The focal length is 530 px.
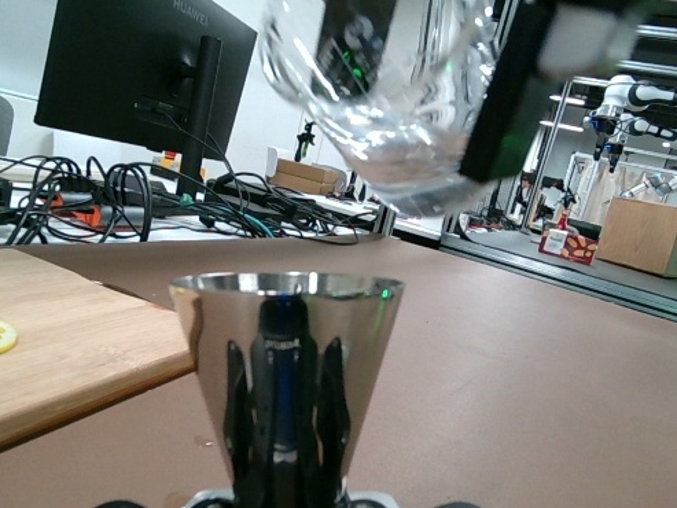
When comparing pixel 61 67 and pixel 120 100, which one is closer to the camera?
pixel 61 67

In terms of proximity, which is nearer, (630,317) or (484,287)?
(484,287)

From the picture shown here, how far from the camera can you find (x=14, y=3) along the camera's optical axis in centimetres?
229.3

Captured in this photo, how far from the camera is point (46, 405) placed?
0.249 metres

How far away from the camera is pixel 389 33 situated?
0.251 m

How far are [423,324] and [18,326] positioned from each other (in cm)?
42.3

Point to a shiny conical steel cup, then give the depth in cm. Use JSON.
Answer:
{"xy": [287, 346], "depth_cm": 8.5}

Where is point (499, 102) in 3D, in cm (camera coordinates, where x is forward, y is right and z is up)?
(21.6, 6.5, 6.1)

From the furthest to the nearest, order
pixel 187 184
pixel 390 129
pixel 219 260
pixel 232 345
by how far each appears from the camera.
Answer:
pixel 187 184 → pixel 219 260 → pixel 390 129 → pixel 232 345

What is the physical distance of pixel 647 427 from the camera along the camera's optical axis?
45.4 cm

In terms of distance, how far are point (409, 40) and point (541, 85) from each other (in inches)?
2.65

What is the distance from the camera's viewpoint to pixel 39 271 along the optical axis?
0.432 meters

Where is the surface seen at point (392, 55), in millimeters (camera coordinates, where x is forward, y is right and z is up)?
(251, 25, 93)

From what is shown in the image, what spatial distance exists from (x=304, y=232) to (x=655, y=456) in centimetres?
87.5

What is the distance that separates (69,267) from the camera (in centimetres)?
51.0

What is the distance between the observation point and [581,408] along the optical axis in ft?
1.526

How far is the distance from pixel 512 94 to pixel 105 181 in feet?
2.284

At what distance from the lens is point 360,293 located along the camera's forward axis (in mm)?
90
